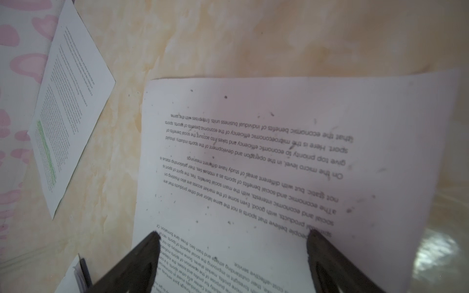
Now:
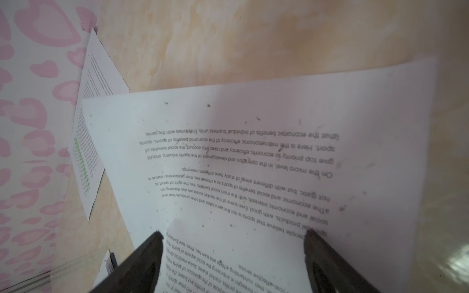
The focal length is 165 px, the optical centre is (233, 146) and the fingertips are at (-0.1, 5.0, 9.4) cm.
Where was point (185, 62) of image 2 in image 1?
[189, 66]
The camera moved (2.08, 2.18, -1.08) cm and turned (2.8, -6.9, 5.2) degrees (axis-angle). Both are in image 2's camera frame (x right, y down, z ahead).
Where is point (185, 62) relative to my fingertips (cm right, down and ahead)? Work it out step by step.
In image 1: (189, 66)
Lens distortion: small
Corrected for the turn = (189, 66) rotated by (-2.8, 6.9, -5.2) degrees = (204, 81)
Shift in x = 204 - 185 = 19 px
Pixels from centre = 204 - 233 = -29 px
Depth = (focal length × move right - pixels from centre × move ahead) / shift = (165 × 2.08 - (-29) × (-1.08)) / 19 = (343.2 - 31.32) / 19 = 311.88 / 19 = 16.4 cm
Right of the camera ≈ -4.8 cm
Down from the camera ≈ -7.9 cm
From the fingertips = (right, down, depth) - fingertips = (-4.8, -7.9, 16.4) - (-0.1, 5.0, 9.4) = (-4.7, -12.9, 7.0) cm
Would closing now pinch that exact spot? no
